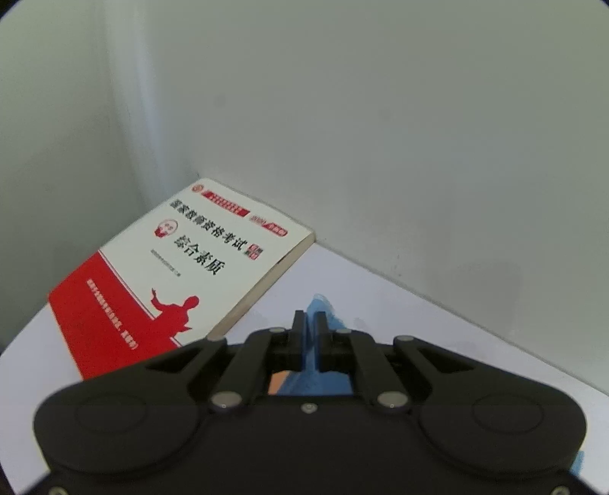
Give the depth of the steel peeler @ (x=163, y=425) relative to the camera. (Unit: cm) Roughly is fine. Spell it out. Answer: not found
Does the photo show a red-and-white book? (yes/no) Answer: yes
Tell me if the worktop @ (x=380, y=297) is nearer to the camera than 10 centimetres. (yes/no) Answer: no
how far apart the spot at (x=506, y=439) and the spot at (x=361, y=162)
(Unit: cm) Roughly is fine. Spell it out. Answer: twenty-four centimetres
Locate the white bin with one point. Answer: no white bin in this image
